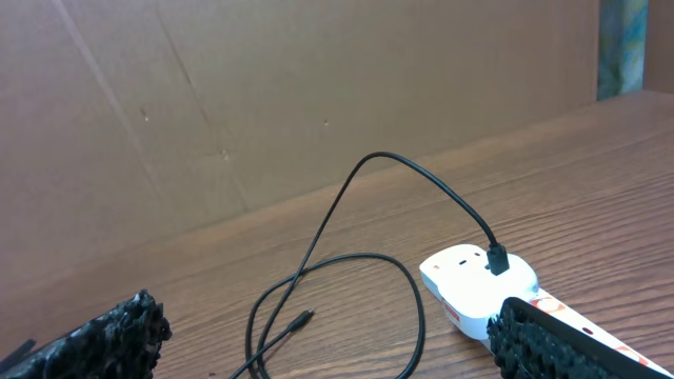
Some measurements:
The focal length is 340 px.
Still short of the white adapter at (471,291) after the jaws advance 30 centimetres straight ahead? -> no
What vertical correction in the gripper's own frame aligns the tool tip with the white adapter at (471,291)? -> down: 10.9 centimetres
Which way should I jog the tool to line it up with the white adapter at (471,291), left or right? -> right
